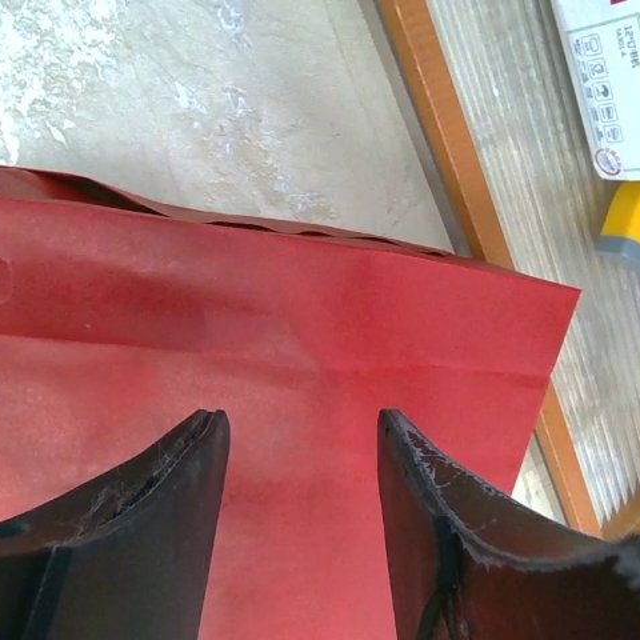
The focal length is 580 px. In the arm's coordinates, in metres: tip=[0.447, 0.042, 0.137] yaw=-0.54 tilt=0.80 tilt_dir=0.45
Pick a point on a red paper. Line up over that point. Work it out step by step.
Red paper: pixel (123, 316)
Going straight down, the gripper lands at: (231, 371)
Gap right in the picture ≈ -0.032 m
Gap up in the picture ≈ 0.020 m
Picture right, in the arm's axes = (cos(yaw), sin(yaw)) = (cos(-0.54), sin(-0.54)) = (0.858, -0.514)
Picture up, in the arm's axes = (-sin(yaw), cos(yaw)) = (0.514, 0.858)
Move = gap right × picture right + gap up × picture up = -0.032 × (0.858, -0.514) + 0.020 × (0.514, 0.858) = (-0.017, 0.034) m
Goal = tip + move = (0.447, 0.042) + (-0.017, 0.034) = (0.430, 0.076) m
Length of the move = √((-0.017)² + 0.034²) = 0.038 m
Already lined up (within 0.02 m)? 0.038 ≥ 0.02, so no
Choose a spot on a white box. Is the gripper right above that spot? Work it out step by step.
White box: pixel (634, 40)
Going straight down, the gripper lands at: (231, 371)
Gap right in the picture ≈ 0.200 m
Gap up in the picture ≈ 0.131 m
Picture right, in the arm's axes = (cos(yaw), sin(yaw)) = (cos(-0.54), sin(-0.54)) = (0.858, -0.514)
Picture up, in the arm's axes = (-sin(yaw), cos(yaw)) = (0.514, 0.858)
Move = gap right × picture right + gap up × picture up = 0.200 × (0.858, -0.514) + 0.131 × (0.514, 0.858) = (0.239, 0.010) m
Goal = tip + move = (0.447, 0.042) + (0.239, 0.010) = (0.686, 0.052) m
Length of the move = √(0.239² + 0.010²) = 0.239 m
Lined up (within 0.02 m)? 0.239 ≥ 0.02, so no
